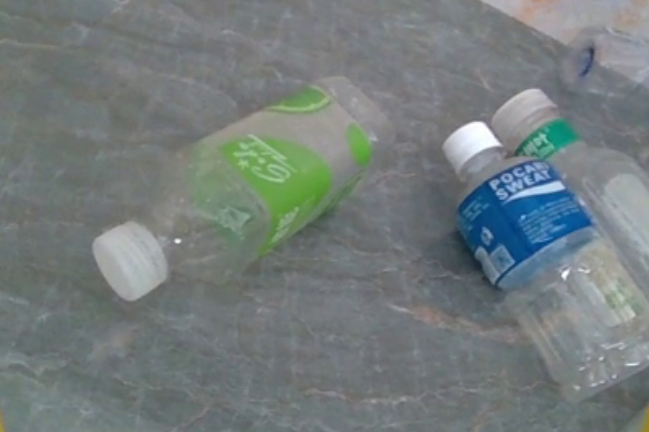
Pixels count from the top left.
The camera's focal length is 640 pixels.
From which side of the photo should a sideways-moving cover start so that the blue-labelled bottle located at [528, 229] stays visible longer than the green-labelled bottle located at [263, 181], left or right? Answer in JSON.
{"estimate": "left"}

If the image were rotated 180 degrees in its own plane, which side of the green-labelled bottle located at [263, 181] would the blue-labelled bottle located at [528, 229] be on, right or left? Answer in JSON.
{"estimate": "left"}

